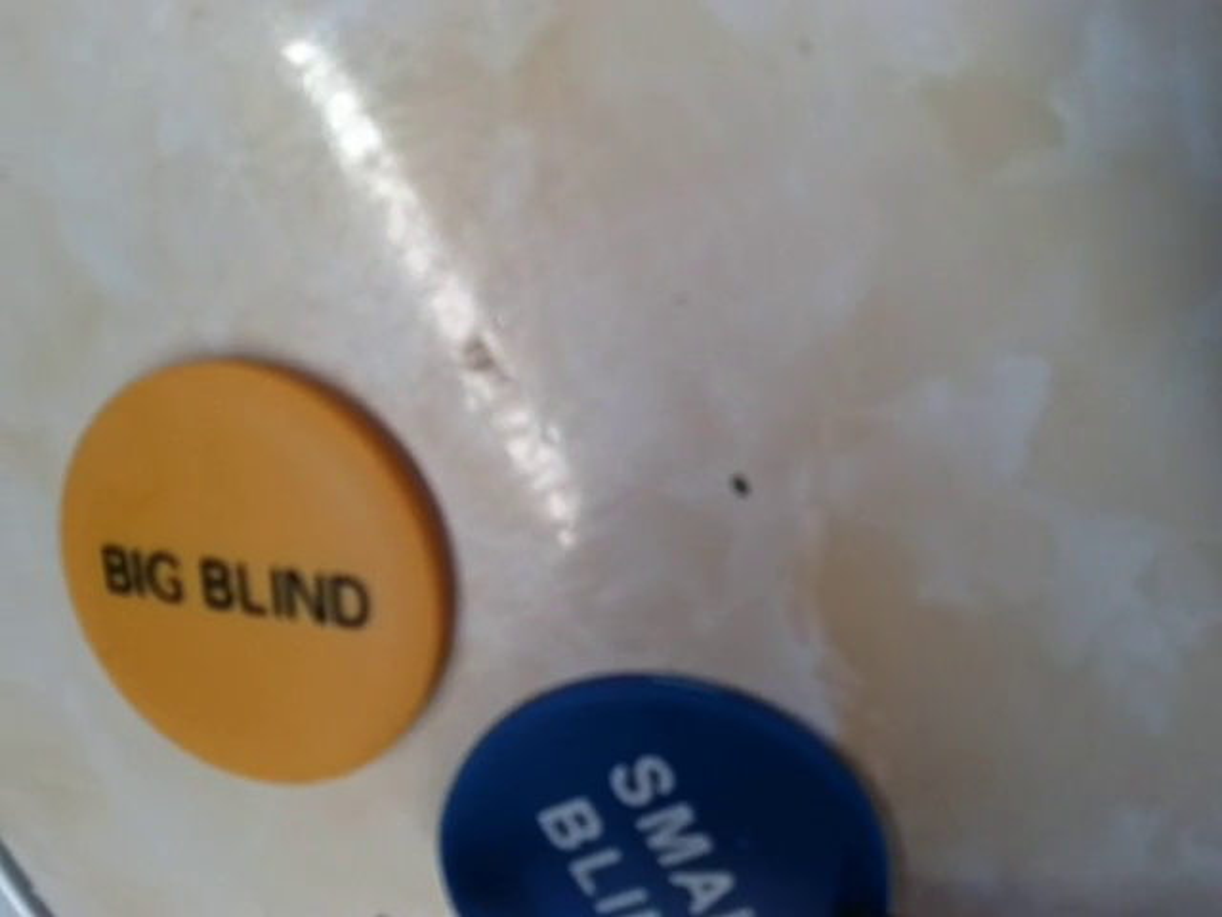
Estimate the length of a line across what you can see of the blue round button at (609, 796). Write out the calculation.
Real size ≈ 4.3 cm
Edges: (451, 796), (867, 796)
Size in pixels = 867 − 451 = 416 px
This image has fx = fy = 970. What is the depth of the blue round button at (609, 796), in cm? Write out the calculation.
Depth = focal length × real size / size in pixels = 970 × 4.3 / 416 = 10.0 cm
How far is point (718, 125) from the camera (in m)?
0.08
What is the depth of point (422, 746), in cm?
10.3
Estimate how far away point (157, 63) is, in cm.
9.1
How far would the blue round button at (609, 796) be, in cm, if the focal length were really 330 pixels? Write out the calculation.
Depth = focal length × real size / size in pixels = 330 × 4.3 / 416 = 3.4 cm
